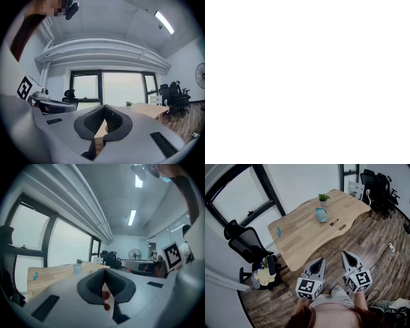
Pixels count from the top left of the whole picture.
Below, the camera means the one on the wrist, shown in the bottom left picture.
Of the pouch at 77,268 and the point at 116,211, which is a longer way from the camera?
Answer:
point at 116,211
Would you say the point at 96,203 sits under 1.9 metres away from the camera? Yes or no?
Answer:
Yes
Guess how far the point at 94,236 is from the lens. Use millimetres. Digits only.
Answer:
2288
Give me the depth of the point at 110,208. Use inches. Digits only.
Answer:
78.8
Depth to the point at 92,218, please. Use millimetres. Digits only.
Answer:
1289
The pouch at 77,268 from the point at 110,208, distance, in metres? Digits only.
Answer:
2.658
